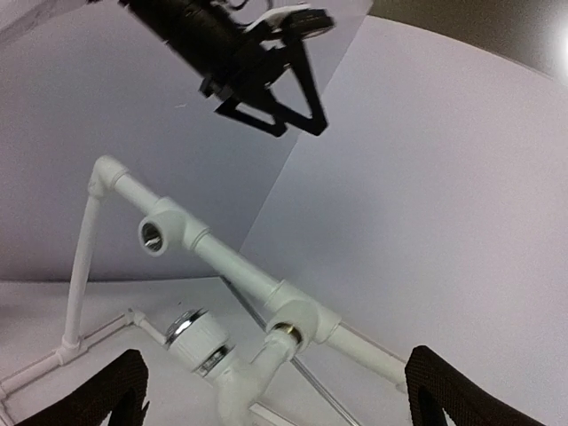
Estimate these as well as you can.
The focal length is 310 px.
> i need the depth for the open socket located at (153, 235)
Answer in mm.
270 mm.
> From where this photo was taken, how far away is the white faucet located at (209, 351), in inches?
6.5 in.
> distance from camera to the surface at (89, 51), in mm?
408 mm.
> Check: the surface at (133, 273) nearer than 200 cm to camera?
Yes.
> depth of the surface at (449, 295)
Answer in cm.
56.6 cm.
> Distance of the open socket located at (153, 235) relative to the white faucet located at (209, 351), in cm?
14.2 cm.
